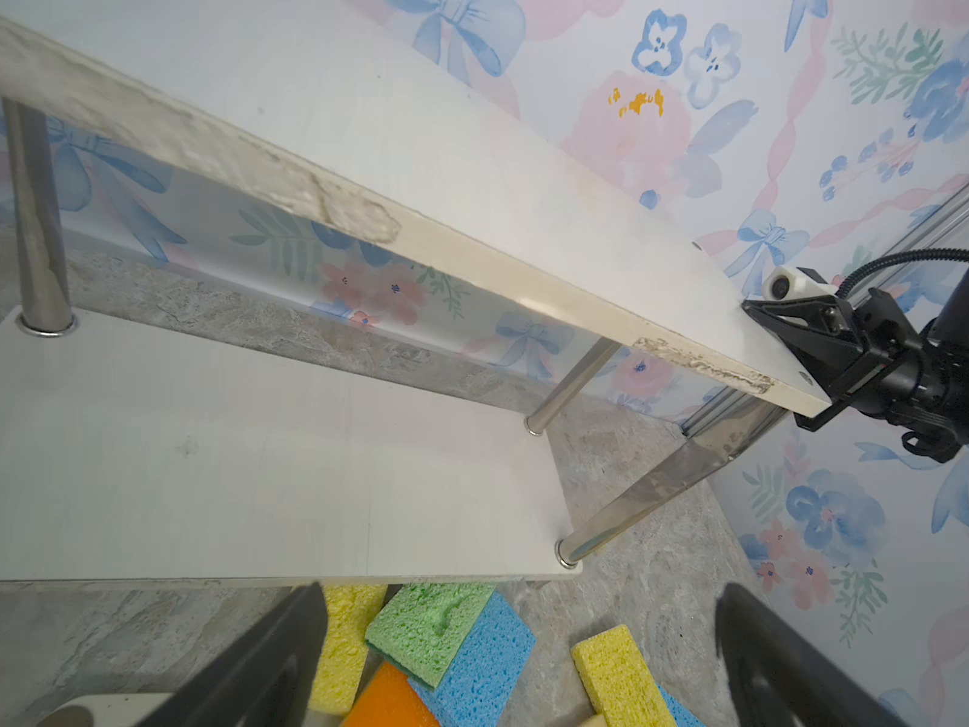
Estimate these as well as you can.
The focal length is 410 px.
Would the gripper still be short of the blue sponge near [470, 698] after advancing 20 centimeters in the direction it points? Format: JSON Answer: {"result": false}
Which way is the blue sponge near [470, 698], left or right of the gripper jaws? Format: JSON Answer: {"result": "left"}
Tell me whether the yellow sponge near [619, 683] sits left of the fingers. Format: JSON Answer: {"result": false}
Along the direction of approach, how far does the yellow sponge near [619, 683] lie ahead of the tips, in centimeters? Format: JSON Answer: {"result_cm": 18.4}
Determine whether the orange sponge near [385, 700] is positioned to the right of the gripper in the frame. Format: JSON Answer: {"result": false}
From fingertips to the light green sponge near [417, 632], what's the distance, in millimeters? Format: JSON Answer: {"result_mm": 292}
